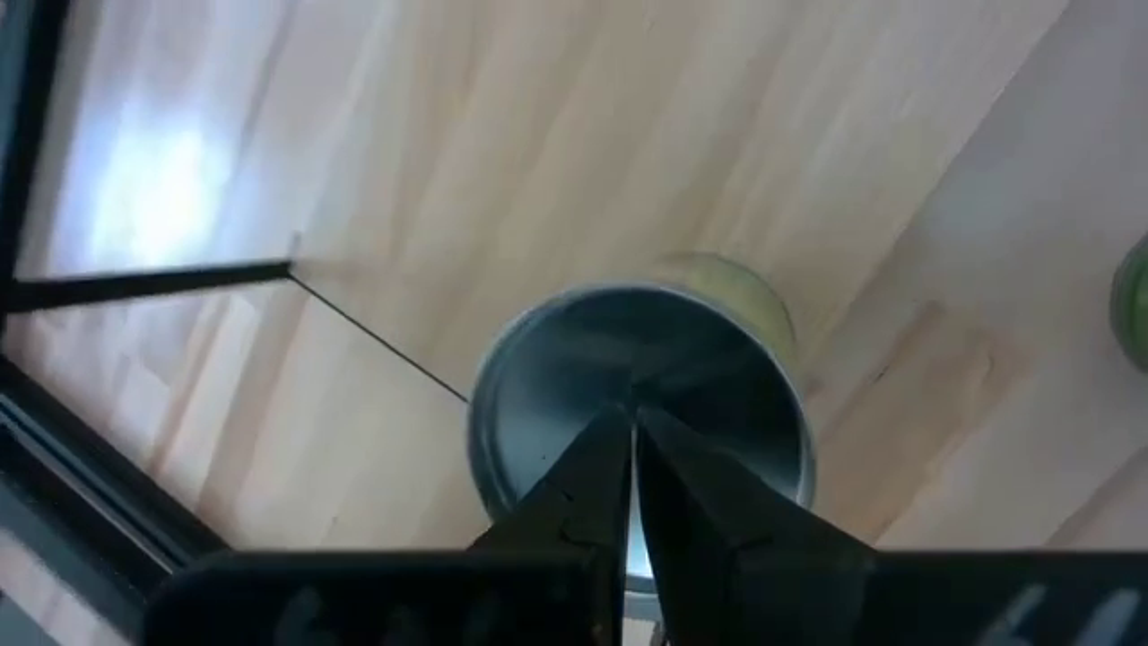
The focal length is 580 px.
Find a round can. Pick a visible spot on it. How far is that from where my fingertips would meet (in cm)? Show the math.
Where the fingertips would meet: at (633, 430), depth ≈ 11.0 cm
Round can: at (671, 338), depth ≈ 11.0 cm
Forward = object depth - fingertip depth = 11.0 - 11.0 = 0.0 cm
Right of the fingertips ≈ 0.7 cm
Down from the fingertips ≈ -1.7 cm
Straight-line distance = sqrt(forward^2 + right^2 + down^2) = sqrt(0.0^2 + 0.7^2 + (-1.7)^2) = 1.8 cm
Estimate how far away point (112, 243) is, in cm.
34.1
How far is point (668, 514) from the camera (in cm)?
7.9
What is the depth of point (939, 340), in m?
0.218
